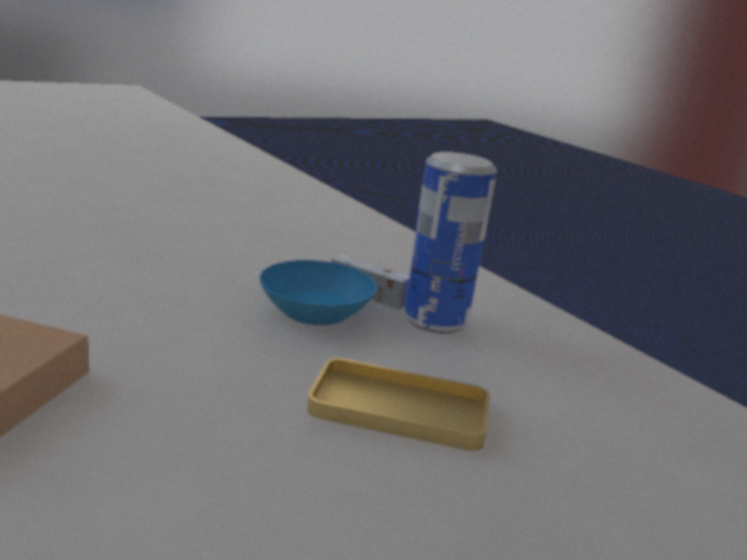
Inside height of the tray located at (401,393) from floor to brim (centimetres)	0.9 cm
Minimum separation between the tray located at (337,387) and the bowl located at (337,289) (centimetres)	5.5 cm
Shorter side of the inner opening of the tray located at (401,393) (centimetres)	5.6 cm
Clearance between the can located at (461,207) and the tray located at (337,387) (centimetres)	8.7 cm
